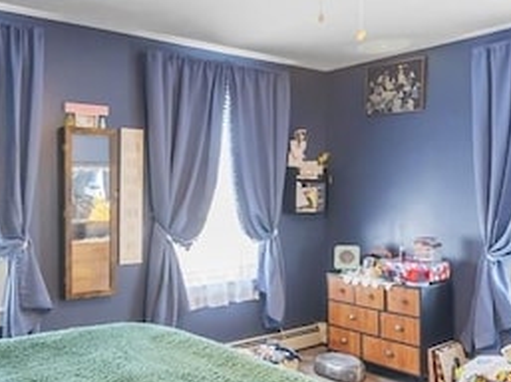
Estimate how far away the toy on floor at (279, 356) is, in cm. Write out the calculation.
Opposite edges: (252, 347), (299, 364)
Physical size: about 37.2 cm
Apparent size = sqrt((299 - 252)^2 + (364 - 347)^2) = 50 px
Focal length: about 580 px
Distance from the camera = focal length * physical size / apparent size = 580 * 37.2 / 50 = 431.5 cm
